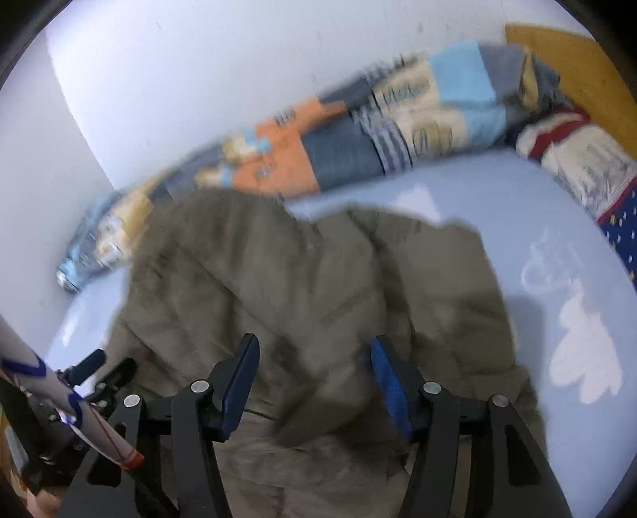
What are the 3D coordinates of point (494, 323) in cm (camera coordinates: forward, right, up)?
(14.3, 13.2, -3.5)

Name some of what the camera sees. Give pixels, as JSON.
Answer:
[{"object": "sheet", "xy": [557, 223]}]

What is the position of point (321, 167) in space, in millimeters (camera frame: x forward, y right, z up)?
(394, 11, 185)

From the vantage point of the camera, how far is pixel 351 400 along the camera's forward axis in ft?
0.366

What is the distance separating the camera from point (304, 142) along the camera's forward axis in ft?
1.376

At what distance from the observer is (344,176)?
15.62 inches

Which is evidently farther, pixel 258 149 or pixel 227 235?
pixel 258 149

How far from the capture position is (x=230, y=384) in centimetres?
7.5

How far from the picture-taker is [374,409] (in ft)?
0.388

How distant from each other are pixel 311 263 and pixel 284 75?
2.742ft

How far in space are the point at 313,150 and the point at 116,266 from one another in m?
0.665

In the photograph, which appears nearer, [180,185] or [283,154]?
[283,154]

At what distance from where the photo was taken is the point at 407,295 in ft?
0.590

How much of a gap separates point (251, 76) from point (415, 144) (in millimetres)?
669

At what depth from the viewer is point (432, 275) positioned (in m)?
0.182

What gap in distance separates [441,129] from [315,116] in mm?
261

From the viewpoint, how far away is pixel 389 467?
4.28 inches

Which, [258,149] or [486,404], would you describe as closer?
[486,404]
